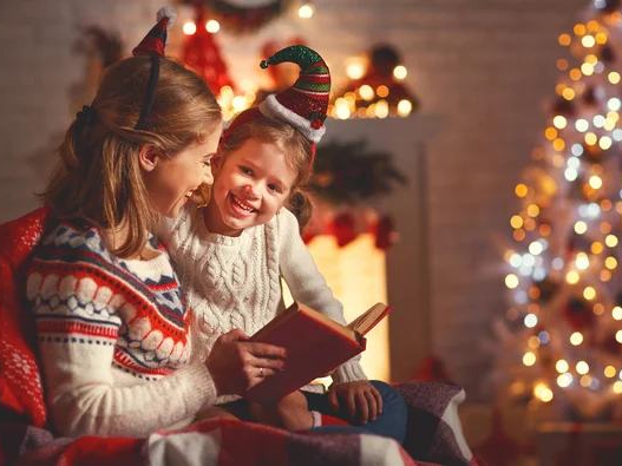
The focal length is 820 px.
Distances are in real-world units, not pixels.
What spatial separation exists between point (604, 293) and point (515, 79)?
1.37 m

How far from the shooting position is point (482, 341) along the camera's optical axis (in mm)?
3958

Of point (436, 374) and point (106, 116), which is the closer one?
point (106, 116)

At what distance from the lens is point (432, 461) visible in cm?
154

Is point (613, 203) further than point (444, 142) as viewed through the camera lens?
No

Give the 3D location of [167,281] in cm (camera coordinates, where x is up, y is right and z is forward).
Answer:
(-8, -25, 143)

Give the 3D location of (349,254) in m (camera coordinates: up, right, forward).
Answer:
(-0.09, 0.17, 3.67)

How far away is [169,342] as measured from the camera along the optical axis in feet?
4.52

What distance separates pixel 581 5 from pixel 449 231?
135cm

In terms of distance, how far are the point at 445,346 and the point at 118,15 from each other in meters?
2.22

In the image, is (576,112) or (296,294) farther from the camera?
(576,112)

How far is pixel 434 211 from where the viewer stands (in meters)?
4.08

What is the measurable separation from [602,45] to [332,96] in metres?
1.21

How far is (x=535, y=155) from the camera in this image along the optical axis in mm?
3549

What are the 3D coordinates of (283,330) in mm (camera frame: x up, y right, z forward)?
(-152, -42, 1282)

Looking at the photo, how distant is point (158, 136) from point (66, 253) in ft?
0.80

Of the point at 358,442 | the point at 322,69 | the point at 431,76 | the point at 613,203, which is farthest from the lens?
the point at 431,76

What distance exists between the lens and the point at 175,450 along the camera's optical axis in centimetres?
118

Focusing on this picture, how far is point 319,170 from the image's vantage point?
3553 millimetres

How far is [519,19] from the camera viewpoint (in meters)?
4.16

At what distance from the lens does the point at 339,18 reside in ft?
13.0

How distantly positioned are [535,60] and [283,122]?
2897 mm

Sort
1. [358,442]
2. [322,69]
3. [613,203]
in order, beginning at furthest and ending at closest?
[613,203] → [322,69] → [358,442]
